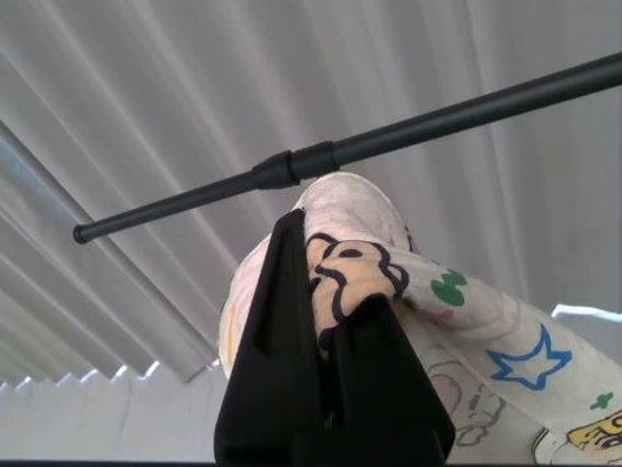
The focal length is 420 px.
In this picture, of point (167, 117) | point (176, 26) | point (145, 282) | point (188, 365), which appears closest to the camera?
point (176, 26)

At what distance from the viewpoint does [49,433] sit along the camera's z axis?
1.808 m

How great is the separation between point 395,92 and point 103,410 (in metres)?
1.778

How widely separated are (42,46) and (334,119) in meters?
0.719

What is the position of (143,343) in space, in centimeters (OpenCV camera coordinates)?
(-67.5, 44.1, 162.5)

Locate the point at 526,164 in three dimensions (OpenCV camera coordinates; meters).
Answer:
(0.509, -0.165, 1.054)

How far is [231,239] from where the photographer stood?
1.291m

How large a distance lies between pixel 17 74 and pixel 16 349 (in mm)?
1489

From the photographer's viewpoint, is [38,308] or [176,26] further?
[38,308]

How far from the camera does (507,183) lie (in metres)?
1.089

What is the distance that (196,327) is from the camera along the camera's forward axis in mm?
1561

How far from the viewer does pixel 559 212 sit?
1143 millimetres

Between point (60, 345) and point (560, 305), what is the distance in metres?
1.993

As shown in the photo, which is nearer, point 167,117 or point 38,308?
point 167,117

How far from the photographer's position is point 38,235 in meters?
1.305

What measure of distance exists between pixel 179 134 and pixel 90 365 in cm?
142.7

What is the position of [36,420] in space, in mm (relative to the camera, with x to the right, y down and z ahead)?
(-1329, 910, 1900)

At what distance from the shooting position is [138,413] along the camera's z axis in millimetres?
1710

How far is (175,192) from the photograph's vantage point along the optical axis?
3.851ft

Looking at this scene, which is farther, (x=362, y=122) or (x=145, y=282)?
(x=145, y=282)

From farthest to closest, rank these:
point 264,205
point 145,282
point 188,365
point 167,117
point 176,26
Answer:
point 188,365 > point 145,282 > point 264,205 > point 167,117 > point 176,26

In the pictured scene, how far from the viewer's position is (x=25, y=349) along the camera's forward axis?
6.174ft

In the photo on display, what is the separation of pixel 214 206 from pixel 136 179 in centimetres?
23.2
